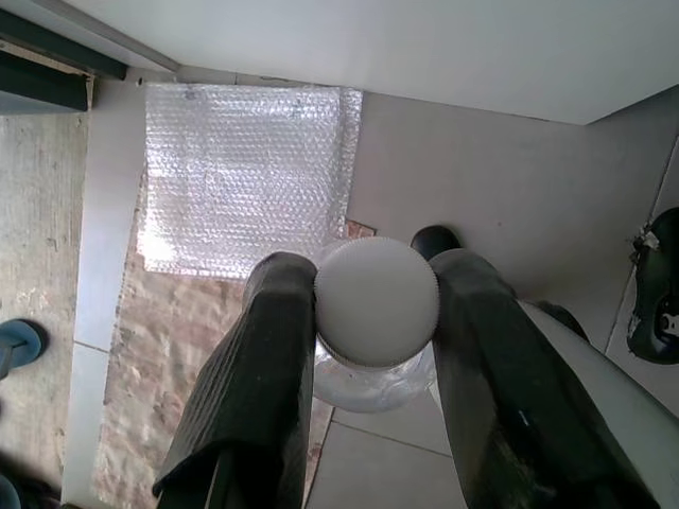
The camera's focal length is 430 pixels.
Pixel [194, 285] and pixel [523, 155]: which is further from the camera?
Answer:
pixel [194, 285]
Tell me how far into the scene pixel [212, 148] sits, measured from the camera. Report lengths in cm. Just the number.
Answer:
64.0
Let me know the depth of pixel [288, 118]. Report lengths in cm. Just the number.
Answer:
61.2
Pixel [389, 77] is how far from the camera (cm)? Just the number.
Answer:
49.4
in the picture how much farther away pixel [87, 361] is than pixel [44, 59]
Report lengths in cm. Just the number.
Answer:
17.5
